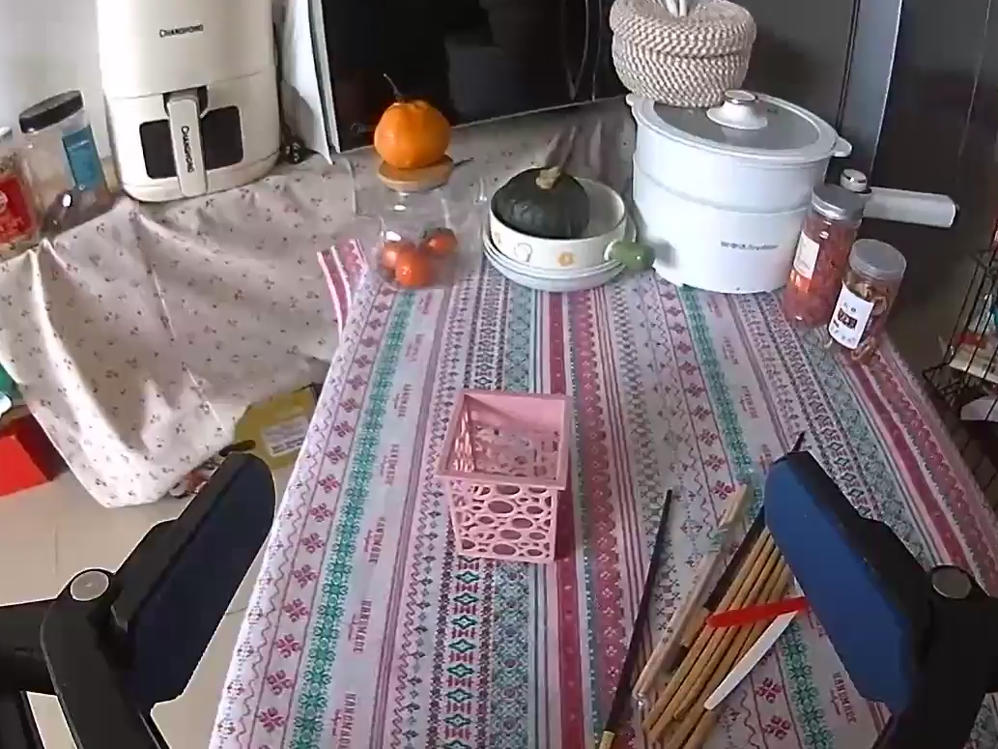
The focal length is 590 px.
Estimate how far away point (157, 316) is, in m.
0.69
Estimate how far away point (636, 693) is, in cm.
30.5
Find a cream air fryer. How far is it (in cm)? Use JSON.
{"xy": [189, 78], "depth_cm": 59.3}
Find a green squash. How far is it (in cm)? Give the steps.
Position in the image: (543, 200)
Opposite edges: (492, 202), (588, 202)
Apparent size = 588 - 492 = 96 px
Physical size ≈ 10.7 cm
Distance from the camera = focal length × physical size / apparent size = 590 × 10.7 / 96 = 65.8 cm
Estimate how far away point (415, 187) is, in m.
0.62
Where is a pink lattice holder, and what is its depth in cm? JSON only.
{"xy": [505, 445], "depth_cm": 42.5}
